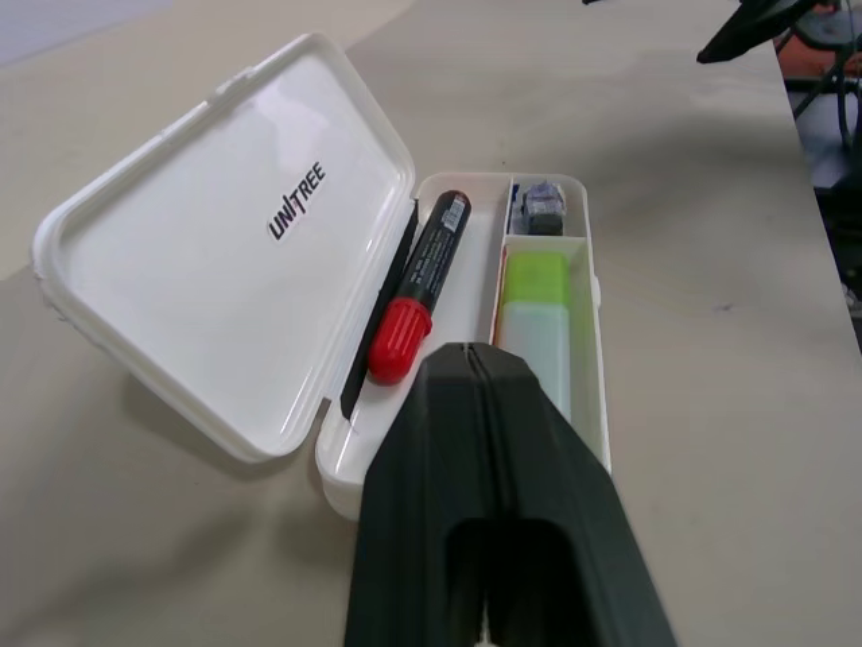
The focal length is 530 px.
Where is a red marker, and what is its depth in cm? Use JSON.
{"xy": [406, 326], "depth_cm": 20.1}
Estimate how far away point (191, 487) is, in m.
0.175
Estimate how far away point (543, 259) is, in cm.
22.7
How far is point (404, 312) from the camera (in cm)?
20.5
